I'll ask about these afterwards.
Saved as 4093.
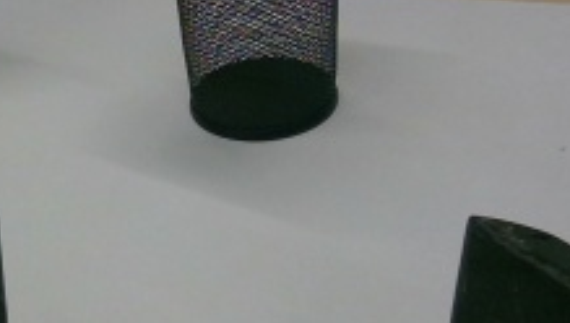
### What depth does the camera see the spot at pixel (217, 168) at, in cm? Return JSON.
{"answer_cm": 28.1}

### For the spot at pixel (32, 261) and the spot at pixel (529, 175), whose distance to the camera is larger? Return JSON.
{"answer": "spot at pixel (529, 175)"}

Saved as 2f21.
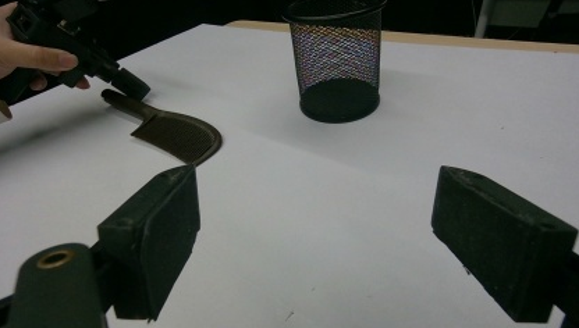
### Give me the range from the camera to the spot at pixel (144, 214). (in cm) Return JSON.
{"answer_cm": 6.6}

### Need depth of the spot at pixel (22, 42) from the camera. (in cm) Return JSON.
{"answer_cm": 29.5}

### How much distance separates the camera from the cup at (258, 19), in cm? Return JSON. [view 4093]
{"answer_cm": 26.2}

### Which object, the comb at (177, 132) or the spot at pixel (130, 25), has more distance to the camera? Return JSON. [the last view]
{"answer": "spot at pixel (130, 25)"}

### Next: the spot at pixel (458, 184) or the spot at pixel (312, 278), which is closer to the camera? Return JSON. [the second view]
{"answer": "spot at pixel (458, 184)"}

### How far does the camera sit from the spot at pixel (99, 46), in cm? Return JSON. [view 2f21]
{"answer_cm": 35.5}

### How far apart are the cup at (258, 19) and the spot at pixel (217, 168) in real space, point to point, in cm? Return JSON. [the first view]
{"answer_cm": 7.3}

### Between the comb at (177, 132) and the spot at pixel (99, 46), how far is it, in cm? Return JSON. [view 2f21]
{"answer_cm": 16.1}

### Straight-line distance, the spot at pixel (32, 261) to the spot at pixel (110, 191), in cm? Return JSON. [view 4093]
{"answer_cm": 5.4}

